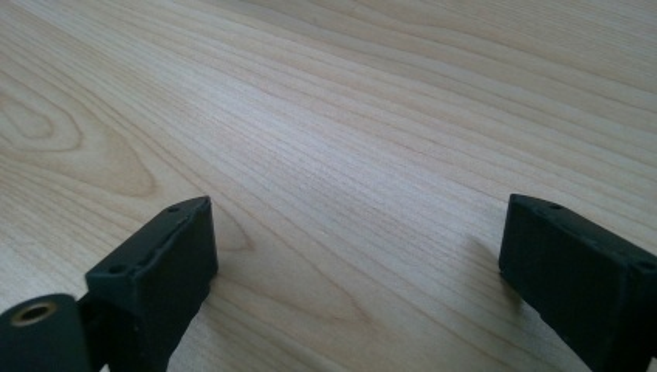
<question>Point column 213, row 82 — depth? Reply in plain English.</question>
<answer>Relative to the camera, point column 213, row 82 sits at a depth of 5.2 in.</answer>
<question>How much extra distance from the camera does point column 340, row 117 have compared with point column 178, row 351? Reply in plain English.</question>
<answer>From the camera, point column 340, row 117 is more distant than point column 178, row 351 by 1.5 in.</answer>
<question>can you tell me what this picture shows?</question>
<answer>it's a close-up of an empty pale wood-grain surface with two black gripper fingers poking in at the bottom corners.</answer>
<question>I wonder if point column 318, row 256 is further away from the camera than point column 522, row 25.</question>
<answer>nope</answer>
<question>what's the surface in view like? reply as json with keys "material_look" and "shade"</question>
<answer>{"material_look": "wood grain", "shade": "light"}</answer>
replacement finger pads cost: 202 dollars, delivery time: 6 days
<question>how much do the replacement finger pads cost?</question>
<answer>202 dollars</answer>
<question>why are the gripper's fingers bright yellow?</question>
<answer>they're not yellow, they're black</answer>
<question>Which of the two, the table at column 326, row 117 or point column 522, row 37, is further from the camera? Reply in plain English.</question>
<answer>Of the table at column 326, row 117 and point column 522, row 37, the more distant from the viewpoint is point column 522, row 37.</answer>
